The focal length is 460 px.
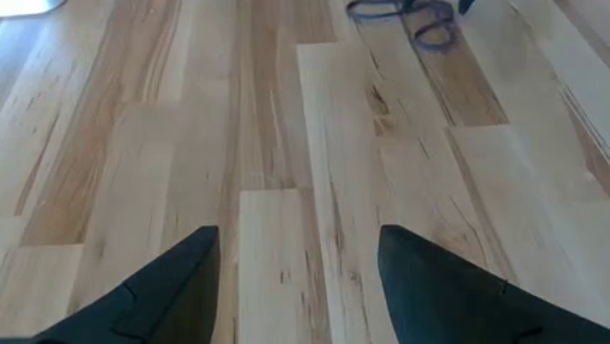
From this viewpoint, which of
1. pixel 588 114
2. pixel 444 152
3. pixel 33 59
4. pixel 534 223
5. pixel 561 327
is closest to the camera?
pixel 561 327

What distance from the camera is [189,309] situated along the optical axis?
74mm

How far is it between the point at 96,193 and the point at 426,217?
0.194 metres

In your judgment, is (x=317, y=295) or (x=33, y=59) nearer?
(x=317, y=295)

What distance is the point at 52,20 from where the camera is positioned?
39.1 cm

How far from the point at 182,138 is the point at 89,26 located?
175 millimetres

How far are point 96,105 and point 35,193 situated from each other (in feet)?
0.271

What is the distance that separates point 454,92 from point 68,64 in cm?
29.6

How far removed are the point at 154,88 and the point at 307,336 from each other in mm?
214

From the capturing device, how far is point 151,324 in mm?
59

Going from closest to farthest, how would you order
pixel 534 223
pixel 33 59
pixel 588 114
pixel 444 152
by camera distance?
pixel 534 223 < pixel 444 152 < pixel 588 114 < pixel 33 59

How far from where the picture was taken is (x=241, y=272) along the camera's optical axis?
23.7cm

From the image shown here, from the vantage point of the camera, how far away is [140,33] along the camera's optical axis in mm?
377

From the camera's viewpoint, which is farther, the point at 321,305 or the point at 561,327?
the point at 321,305

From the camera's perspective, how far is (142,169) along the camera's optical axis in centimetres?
28.1

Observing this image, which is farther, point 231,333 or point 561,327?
point 231,333

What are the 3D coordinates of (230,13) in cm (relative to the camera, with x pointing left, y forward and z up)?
(6.6, 39.3, 13.9)

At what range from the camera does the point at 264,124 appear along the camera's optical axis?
30.6 centimetres

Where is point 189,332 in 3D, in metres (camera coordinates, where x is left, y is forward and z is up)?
(0.019, 0.074, -0.027)

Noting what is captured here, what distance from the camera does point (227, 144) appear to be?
29.4cm

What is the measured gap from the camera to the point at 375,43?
1.193ft

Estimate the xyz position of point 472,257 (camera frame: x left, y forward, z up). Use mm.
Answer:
(-86, 244, -44)

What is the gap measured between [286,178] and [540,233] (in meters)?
0.141
